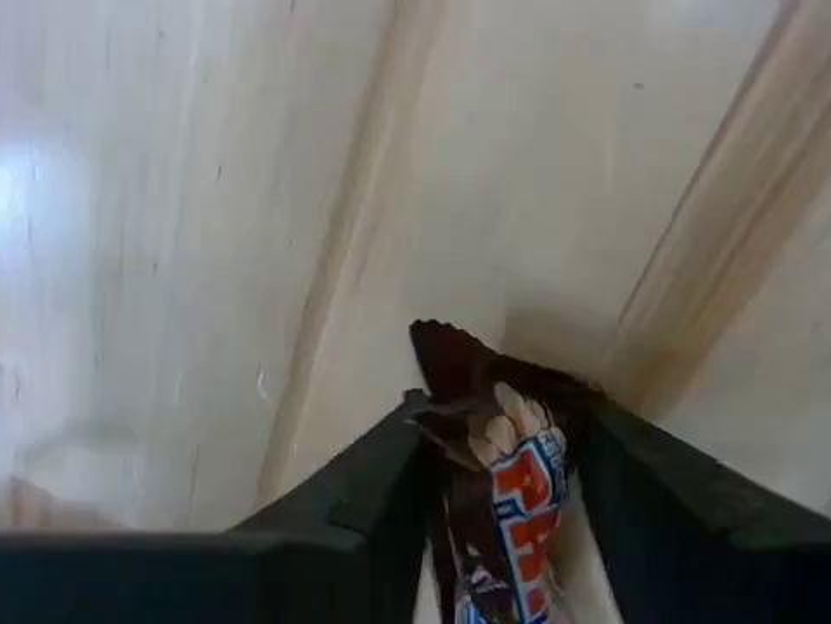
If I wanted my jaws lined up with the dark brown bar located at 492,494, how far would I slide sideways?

Left by 4 millimetres

